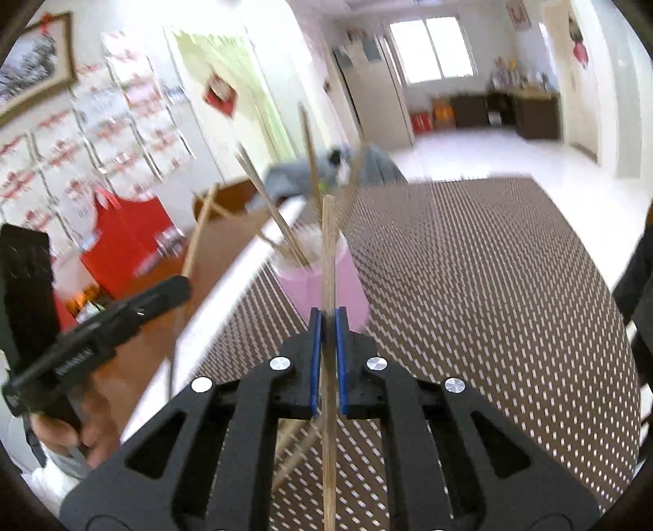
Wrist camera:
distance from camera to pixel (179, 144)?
around 116 centimetres

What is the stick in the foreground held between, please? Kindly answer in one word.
Jaws

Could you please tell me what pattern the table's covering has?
Small light dots

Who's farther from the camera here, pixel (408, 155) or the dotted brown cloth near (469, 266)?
pixel (408, 155)

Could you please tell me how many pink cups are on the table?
One

